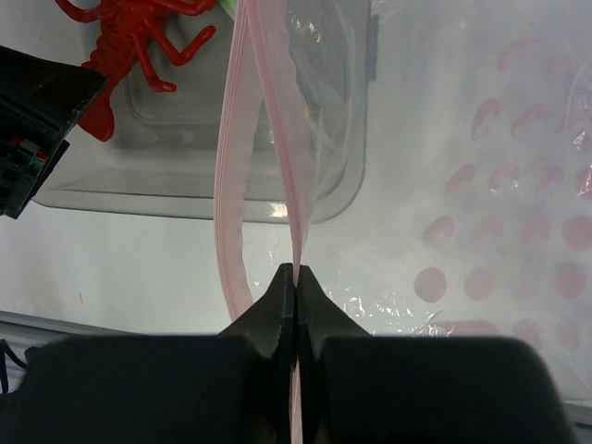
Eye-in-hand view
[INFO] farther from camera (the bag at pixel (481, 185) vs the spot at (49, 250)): The spot at (49, 250)
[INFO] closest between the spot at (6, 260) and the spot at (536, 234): The spot at (536, 234)
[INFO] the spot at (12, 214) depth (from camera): 0.25 m
